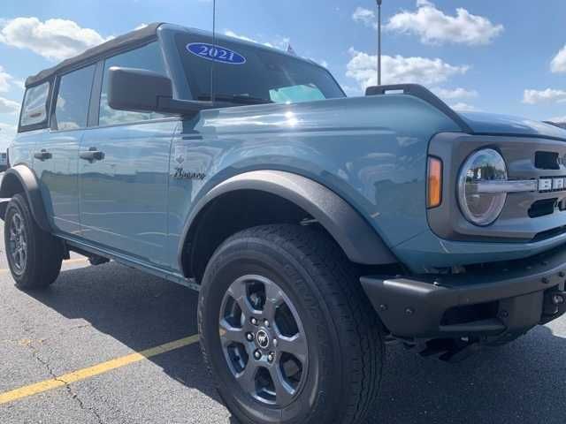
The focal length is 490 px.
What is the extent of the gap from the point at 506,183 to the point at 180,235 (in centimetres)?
162

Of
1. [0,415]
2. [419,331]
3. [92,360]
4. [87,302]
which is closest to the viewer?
[419,331]

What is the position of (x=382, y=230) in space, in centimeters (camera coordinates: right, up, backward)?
(37, -7, -183)

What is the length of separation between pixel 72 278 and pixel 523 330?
14.8 ft

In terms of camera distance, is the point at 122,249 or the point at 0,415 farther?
the point at 122,249

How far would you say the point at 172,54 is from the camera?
9.82 ft

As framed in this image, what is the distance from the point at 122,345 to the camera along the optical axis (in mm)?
3299

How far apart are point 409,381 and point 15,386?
2.22 meters

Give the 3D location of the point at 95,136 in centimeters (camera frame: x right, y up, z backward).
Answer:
(-136, 55, -350)

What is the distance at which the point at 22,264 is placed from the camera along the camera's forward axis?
450cm

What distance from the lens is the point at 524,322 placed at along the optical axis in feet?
5.94

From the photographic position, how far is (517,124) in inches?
78.7

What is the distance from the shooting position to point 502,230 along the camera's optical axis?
5.88 ft

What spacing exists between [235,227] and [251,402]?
0.91 m

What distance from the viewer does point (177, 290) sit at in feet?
15.1

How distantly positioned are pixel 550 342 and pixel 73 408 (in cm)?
304

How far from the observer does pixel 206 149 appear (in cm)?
249

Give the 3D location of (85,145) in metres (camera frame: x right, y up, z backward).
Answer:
(-1.46, 0.49, -3.58)

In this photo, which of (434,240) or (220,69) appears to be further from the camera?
(220,69)

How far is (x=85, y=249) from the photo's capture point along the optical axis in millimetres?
3797

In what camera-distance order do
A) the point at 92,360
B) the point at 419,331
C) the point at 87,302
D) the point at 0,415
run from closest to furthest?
the point at 419,331
the point at 0,415
the point at 92,360
the point at 87,302

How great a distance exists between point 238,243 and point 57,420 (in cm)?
126

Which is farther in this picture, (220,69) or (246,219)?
(220,69)
